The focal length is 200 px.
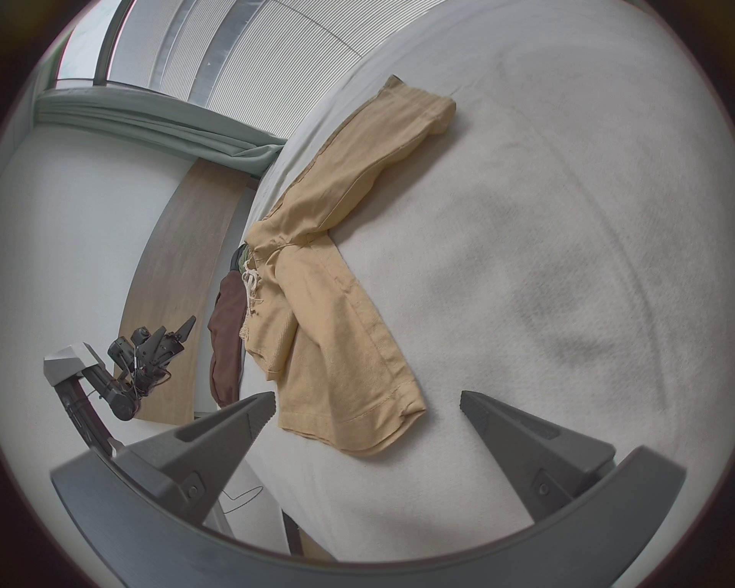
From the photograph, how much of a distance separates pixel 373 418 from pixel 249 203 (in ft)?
4.607

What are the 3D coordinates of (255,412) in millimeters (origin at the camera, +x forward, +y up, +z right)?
(72, -52, -49)

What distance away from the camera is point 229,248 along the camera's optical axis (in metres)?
0.949

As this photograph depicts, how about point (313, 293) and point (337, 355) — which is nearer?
point (337, 355)

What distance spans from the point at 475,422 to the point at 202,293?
1105 millimetres

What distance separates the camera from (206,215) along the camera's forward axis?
87.6cm

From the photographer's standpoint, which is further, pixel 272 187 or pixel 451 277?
pixel 272 187

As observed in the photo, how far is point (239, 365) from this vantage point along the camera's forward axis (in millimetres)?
395

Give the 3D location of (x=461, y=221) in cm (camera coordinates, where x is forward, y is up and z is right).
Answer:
(10.9, 4.3, 5.6)

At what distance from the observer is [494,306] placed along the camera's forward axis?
3.41 inches

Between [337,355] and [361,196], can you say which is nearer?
[337,355]

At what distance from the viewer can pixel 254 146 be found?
91.2cm

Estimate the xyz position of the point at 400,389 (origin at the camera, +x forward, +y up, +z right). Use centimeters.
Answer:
(10.7, -5.5, 1.9)

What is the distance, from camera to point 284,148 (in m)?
0.905

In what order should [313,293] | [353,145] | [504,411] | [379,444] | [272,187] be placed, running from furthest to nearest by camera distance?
[272,187], [353,145], [313,293], [379,444], [504,411]

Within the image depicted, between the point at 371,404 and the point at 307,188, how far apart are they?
0.333 metres

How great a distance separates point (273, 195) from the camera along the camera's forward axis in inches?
21.21

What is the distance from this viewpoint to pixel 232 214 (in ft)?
3.261

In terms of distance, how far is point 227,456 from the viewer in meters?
0.048

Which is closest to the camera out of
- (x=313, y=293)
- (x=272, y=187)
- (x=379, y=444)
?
(x=379, y=444)

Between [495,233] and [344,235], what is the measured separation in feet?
0.478

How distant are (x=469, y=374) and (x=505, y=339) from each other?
0.025 metres

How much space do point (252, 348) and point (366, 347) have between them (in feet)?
0.868
